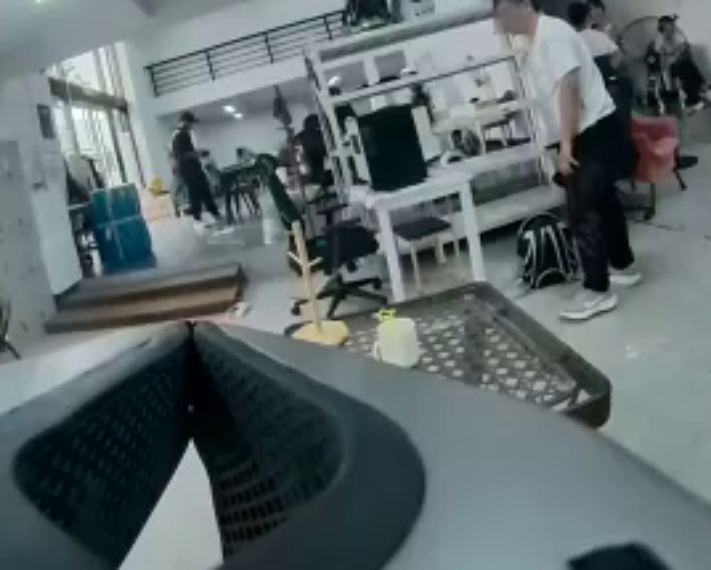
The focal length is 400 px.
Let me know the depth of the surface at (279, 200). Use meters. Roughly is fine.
approximately 2.5 metres
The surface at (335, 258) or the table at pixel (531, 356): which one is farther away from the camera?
the surface at (335, 258)
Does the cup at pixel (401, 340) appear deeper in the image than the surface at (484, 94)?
no
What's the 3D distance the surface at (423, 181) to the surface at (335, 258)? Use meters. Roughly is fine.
approximately 0.7 metres
